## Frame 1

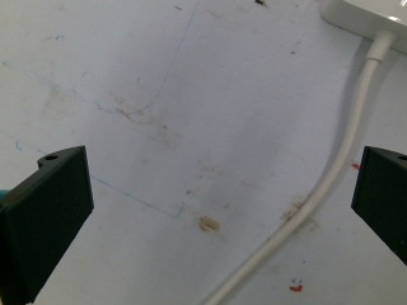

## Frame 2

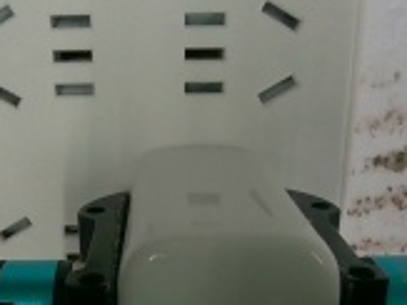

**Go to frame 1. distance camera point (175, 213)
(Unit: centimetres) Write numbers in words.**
Twenty-one centimetres.

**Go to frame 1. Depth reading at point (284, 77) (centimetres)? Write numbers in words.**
Twenty centimetres.

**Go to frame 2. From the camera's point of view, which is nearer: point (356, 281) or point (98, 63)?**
Point (356, 281).

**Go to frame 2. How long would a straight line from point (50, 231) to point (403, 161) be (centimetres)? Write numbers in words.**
Nine centimetres.

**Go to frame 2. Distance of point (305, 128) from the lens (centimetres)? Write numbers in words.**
Eleven centimetres.

